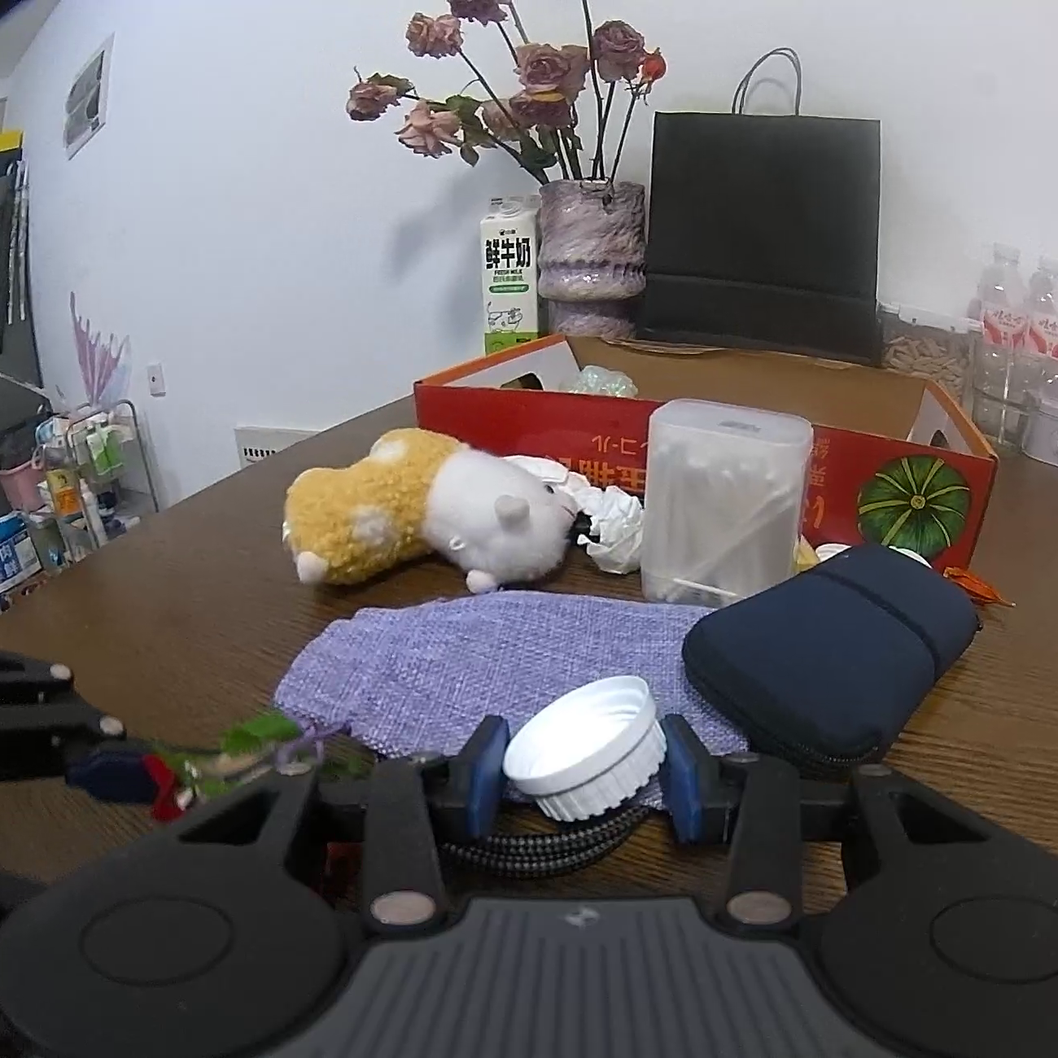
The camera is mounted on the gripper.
Q: If the arm reached for the image centre instead of the red cardboard box at <901, 468>, which way would it need to shift to reach the red cardboard box at <901, 468>, left or right?
1: right 2: left
A: 1
Q: In a largest-first ranking, would it be wrong to place the white cap at <593, 747> ahead of the dark blue case at <824, 662>?
1: no 2: yes
A: 2
Q: I want a half-size crop that includes the part of the red cardboard box at <901, 468>. Which half do I discard, right or left?
1: left 2: right
A: 1
